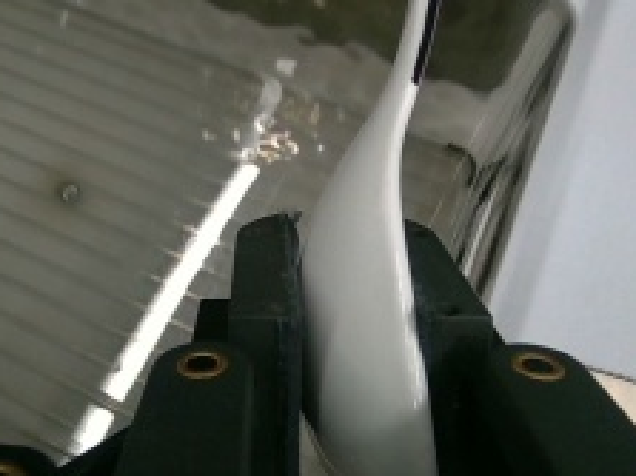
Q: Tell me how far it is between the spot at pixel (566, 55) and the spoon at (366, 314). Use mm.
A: Around 214 millimeters.
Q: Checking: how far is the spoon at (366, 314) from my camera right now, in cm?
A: Around 8.3 centimeters.
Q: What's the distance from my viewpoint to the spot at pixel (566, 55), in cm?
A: Around 25.5 centimeters.
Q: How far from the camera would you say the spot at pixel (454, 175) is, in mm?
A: Around 226 millimeters.
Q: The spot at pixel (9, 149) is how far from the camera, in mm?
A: Around 223 millimeters.
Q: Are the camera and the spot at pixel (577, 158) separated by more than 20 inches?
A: No.
